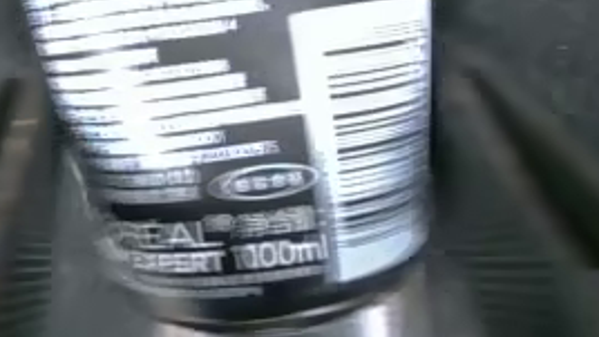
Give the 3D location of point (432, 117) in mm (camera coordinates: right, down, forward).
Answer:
(18, -7, 104)

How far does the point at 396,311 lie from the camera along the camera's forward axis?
10.5 centimetres

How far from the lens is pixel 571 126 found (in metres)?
0.143

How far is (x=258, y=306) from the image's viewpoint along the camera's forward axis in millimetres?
95

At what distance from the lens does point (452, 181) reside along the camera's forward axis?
104mm

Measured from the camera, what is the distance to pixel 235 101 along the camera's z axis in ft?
0.286

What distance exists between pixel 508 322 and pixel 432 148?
2.5cm

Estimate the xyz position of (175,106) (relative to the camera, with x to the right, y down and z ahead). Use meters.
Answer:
(-0.015, -0.008, 0.087)

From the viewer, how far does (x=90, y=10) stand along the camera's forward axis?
0.083 metres

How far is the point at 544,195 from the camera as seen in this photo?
0.090m

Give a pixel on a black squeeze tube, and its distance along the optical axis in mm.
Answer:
(229,21), 84 mm

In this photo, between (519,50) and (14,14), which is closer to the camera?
(14,14)

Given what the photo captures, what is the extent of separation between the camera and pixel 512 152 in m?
0.095

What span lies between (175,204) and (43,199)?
1.7cm

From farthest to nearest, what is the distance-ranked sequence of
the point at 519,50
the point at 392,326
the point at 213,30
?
the point at 519,50
the point at 392,326
the point at 213,30

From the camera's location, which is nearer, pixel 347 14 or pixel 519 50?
pixel 347 14

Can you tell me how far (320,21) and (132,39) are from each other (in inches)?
0.89

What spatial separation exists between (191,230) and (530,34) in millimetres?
74
